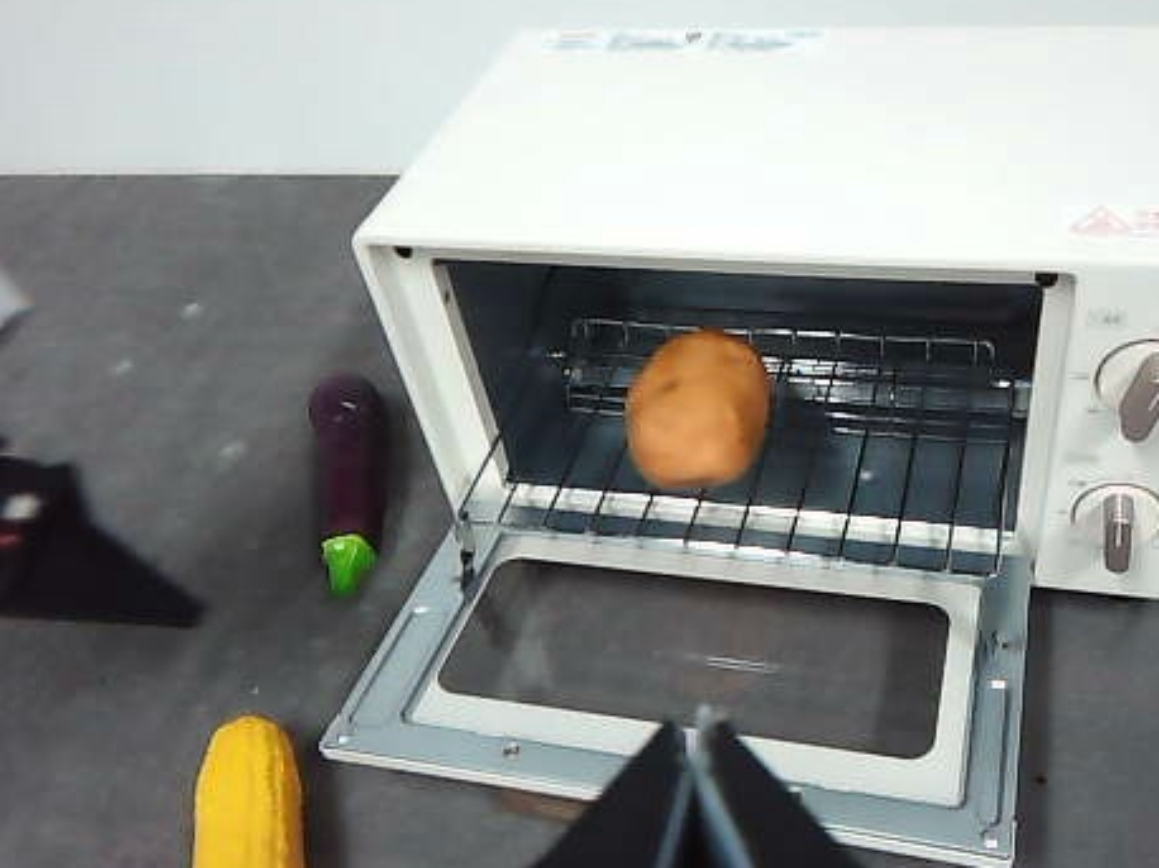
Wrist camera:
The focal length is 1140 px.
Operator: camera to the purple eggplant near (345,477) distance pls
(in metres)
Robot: ~0.639 metres
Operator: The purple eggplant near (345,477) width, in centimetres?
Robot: ~4.0 centimetres
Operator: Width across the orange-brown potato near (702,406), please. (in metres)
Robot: ~0.065 metres
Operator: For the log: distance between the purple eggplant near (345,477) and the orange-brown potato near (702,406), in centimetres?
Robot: ~24.8 centimetres
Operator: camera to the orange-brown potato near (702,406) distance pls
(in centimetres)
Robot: ~49.4 centimetres
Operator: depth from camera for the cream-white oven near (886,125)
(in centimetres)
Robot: ~50.3 centimetres
